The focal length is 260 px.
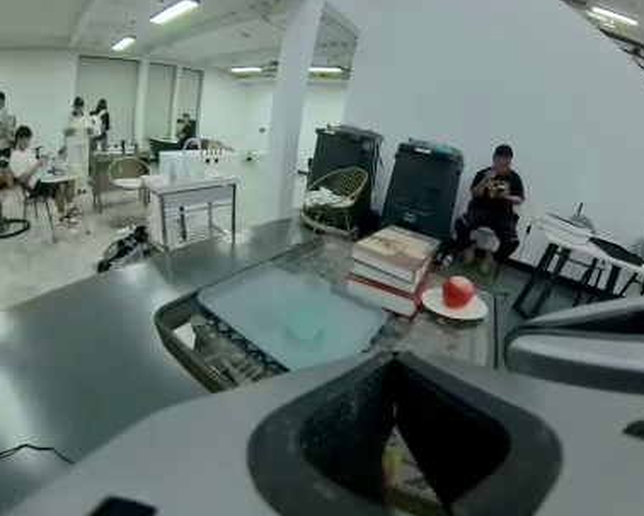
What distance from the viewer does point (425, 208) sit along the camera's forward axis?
1.956m

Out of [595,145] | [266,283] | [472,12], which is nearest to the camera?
[266,283]

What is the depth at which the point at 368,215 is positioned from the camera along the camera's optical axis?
262.7cm

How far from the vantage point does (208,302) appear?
1.705 feet

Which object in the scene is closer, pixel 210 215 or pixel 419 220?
pixel 419 220

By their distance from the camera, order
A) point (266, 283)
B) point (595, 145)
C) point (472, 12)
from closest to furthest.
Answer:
point (266, 283)
point (595, 145)
point (472, 12)

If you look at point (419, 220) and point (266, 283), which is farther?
point (419, 220)

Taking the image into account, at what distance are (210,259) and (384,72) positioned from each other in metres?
2.651

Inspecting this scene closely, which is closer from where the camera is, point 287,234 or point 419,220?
point 419,220

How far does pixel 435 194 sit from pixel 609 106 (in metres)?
2.082

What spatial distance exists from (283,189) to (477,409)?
2694 millimetres

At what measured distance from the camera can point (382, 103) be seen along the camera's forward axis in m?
2.568

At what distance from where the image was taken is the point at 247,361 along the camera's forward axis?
0.430 meters

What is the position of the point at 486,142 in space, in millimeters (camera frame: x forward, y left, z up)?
(2070, -1616, 1168)

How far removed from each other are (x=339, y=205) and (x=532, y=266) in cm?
216.1

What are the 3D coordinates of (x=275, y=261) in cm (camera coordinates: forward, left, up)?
(69.0, 12.3, -1.0)

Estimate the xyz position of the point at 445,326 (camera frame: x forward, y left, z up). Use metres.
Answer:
(0.527, -0.269, -0.160)

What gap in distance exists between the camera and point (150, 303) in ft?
4.923

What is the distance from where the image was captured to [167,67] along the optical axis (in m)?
4.853

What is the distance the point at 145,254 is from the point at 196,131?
4.429m

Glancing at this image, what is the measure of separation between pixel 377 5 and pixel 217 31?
2.623 m

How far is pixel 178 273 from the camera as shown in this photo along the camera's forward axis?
179.5 centimetres

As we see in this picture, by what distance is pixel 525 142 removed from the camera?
72.50 inches
